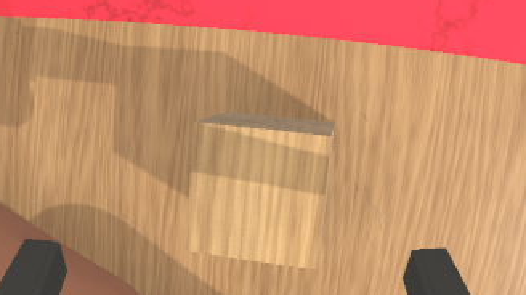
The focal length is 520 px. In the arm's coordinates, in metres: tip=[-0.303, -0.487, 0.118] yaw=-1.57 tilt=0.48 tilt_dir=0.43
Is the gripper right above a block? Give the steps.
Block: at (258, 188)
Where the gripper would land: (260, 222)
Error right in the picture ~ -0.001 m
Error up in the picture ~ 0.013 m
Picture right, in the arm's axes = (cos(yaw), sin(yaw)) = (cos(-1.57), sin(-1.57)) = (0.001, -1.000)
Picture up, in the arm's axes = (-sin(yaw), cos(yaw)) = (1.000, 0.001)
Move = error right * picture right + error up * picture up = -0.001 * (0.001, -1.000) + 0.013 * (1.000, 0.001) = (0.013, 0.001) m
New position = tip + move = (-0.303, -0.487) + (0.013, 0.001) = (-0.290, -0.486) m
Length of the move = sqrt(0.013**2 + 0.001**2) = 0.013 m
Lined up (within 0.02 m)? 0.013 < 0.02, so yes
